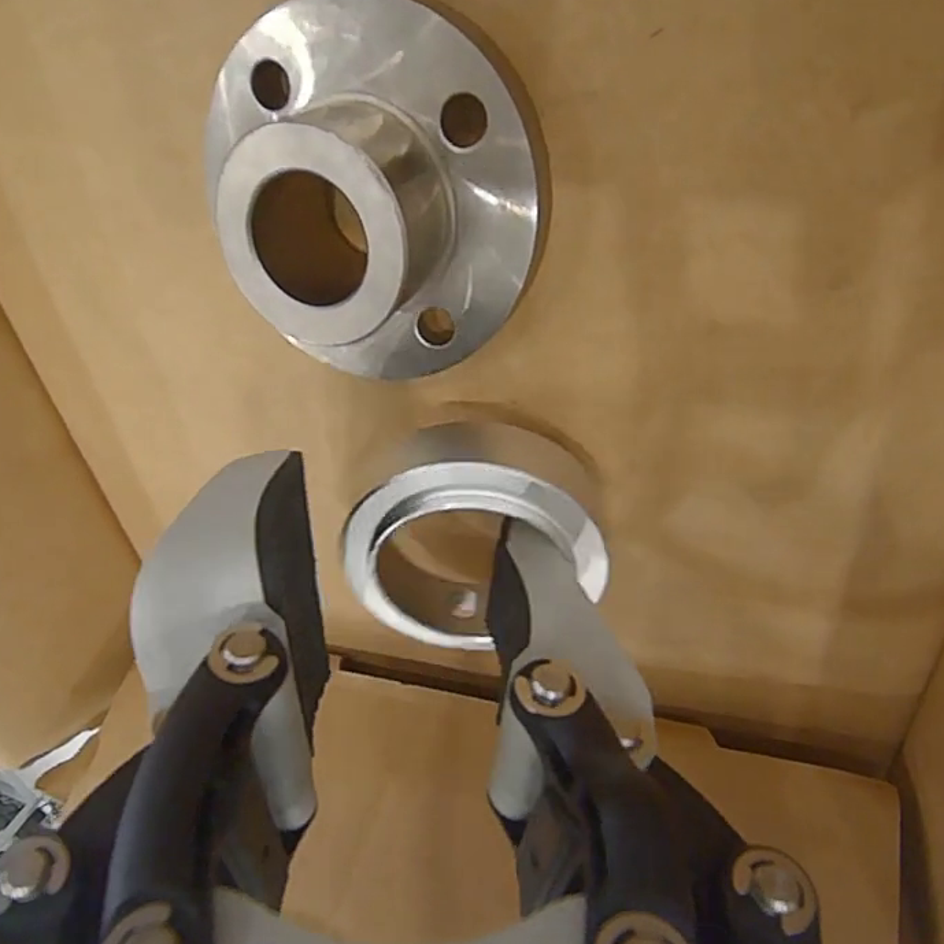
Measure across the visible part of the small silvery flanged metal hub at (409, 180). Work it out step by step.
Actual size ≈ 4.4 cm
Edge pixels: (211, 196), (538, 170)
Apparent size = √((538 - 211)² + (196 - 170)²) = 328 px
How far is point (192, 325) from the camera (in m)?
0.136
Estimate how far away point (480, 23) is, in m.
0.083
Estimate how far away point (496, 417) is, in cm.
11.8
